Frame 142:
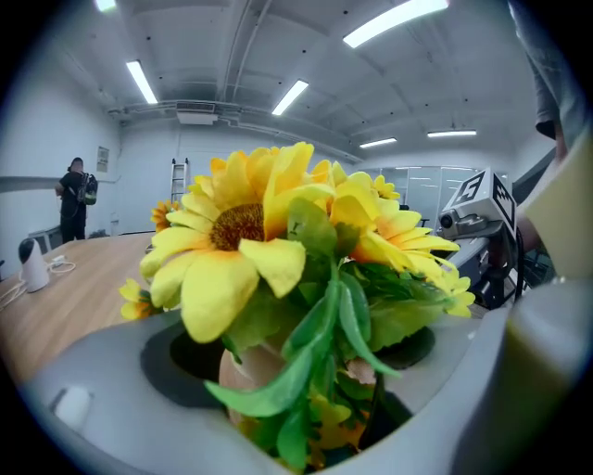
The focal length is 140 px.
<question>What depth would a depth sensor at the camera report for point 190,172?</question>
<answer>The distance from the camera to point 190,172 comes out to 2.98m.</answer>
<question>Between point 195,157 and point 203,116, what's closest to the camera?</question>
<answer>Of point 195,157 and point 203,116, the lower depth value goes to point 203,116.</answer>
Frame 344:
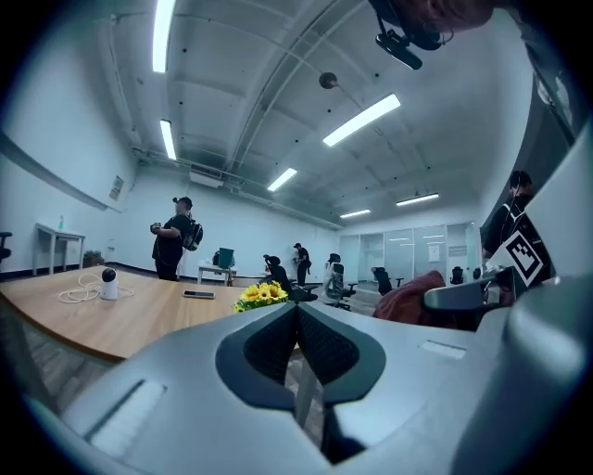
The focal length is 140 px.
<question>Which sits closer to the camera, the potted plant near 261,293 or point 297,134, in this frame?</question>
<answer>Comparing how far the potted plant near 261,293 and point 297,134 are from the camera, the nearer is the potted plant near 261,293.</answer>
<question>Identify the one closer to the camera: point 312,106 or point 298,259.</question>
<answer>Measured from the camera, the closer of point 312,106 and point 298,259 is point 312,106.</answer>
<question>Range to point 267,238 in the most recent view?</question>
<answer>The depth of point 267,238 in the most recent view is 4.76m.</answer>
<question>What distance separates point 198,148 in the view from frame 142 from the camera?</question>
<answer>The camera is separated from point 198,148 in the view from frame 142 by 2.92m.</answer>
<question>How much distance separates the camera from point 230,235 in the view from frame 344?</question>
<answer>The depth of point 230,235 in the view from frame 344 is 4.13m.</answer>
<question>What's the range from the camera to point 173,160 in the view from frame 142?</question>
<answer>The image puts point 173,160 in the view from frame 142 at a depth of 2.65m.</answer>
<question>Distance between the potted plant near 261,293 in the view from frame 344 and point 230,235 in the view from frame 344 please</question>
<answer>The distance from the potted plant near 261,293 in the view from frame 344 to point 230,235 in the view from frame 344 is 4.18m.</answer>
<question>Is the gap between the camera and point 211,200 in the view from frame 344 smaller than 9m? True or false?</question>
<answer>true</answer>
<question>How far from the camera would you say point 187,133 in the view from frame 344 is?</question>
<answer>The z-distance from the camera to point 187,133 in the view from frame 344 is 2.35m.</answer>
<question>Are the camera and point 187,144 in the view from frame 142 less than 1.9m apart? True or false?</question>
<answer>false</answer>
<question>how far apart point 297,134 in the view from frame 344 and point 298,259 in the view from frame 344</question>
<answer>As the crow flies, point 297,134 in the view from frame 344 to point 298,259 in the view from frame 344 is 3.97m.</answer>
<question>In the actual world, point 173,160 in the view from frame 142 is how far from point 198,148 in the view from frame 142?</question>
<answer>The distance separating point 173,160 in the view from frame 142 and point 198,148 in the view from frame 142 is roughly 0.72m.</answer>
